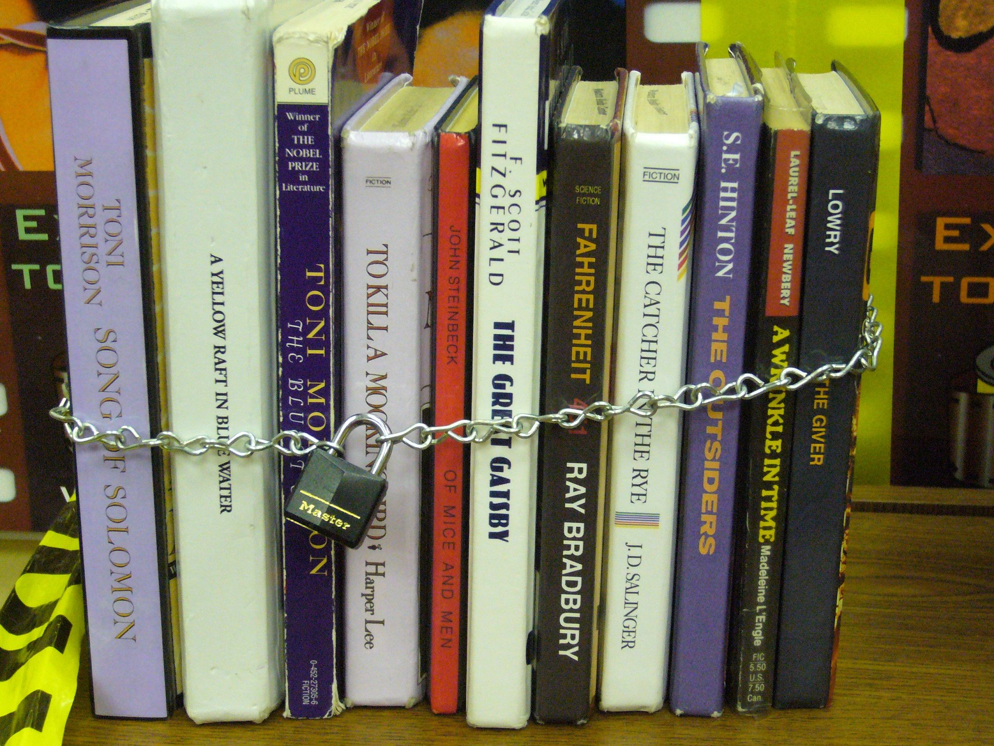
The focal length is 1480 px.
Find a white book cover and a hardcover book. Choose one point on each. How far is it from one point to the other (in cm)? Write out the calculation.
White book cover: at (655, 374), depth ≈ 41.7 cm
Hardcover book: at (715, 366), depth ≈ 41.8 cm
Offset in the image plane ≈ 1.7 cm
Depth offset = 41.8 − 41.7 = 0.1 cm
Distance = √(offset in the image plane² + depth offset²) = √(1.7² + 0.1²) = 1.7 cm
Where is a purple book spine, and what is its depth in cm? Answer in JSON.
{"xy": [112, 371], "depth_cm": 41.5}
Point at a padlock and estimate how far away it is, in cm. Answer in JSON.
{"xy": [341, 488], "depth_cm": 40.6}
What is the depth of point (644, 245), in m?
0.408
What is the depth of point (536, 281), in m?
0.408
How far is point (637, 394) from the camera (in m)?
0.416
